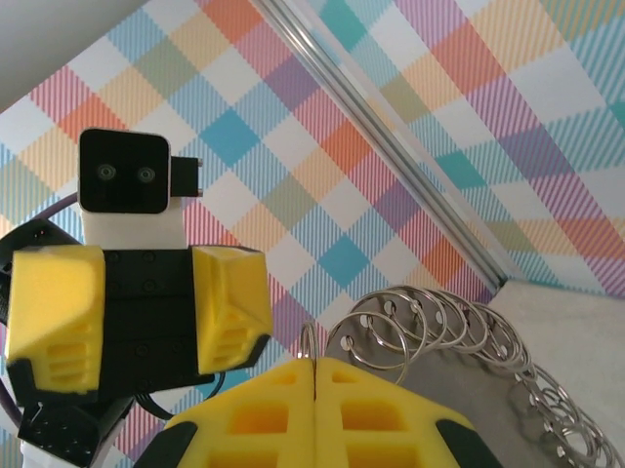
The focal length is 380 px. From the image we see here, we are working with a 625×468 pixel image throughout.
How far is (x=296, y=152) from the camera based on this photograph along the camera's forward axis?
79.7 centimetres

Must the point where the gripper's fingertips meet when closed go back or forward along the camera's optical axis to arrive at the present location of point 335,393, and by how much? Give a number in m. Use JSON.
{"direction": "back", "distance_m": 0.021}

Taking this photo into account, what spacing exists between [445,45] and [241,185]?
0.436 m

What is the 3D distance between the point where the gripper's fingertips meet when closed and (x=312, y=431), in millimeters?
32

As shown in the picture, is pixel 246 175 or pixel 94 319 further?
pixel 246 175

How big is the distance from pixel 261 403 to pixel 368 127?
803 mm

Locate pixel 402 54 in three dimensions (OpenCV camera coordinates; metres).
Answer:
(0.155, -0.296, 0.622)

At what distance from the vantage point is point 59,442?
257mm

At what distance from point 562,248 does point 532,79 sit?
1.115 ft

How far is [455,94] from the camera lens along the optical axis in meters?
0.599

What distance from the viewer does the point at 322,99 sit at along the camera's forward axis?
2.658 ft

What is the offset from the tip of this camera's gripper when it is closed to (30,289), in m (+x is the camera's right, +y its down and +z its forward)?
(-0.084, -0.019, 0.020)

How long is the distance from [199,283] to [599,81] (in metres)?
0.494

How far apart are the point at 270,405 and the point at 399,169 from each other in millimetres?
821

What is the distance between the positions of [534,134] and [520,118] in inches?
1.21

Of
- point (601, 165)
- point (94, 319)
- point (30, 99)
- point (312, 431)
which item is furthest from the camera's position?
point (30, 99)

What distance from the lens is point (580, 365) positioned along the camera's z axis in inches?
23.37

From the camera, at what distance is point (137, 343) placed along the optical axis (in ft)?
0.572

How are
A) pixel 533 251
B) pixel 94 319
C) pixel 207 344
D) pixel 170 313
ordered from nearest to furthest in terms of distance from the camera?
pixel 94 319 < pixel 207 344 < pixel 170 313 < pixel 533 251

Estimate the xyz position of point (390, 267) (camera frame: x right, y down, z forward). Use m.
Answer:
(0.184, 0.072, 0.857)

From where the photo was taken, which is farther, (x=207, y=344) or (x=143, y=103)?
(x=143, y=103)

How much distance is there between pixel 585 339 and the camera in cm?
62.2

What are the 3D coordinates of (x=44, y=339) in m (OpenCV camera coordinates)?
(-0.075, 0.030, 0.108)

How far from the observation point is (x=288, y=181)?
31.28 inches

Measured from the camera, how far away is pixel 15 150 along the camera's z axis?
66.7cm

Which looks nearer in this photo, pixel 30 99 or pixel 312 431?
pixel 312 431

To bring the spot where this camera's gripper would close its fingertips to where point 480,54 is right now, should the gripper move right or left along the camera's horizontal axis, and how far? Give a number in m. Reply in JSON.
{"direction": "right", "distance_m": 0.232}
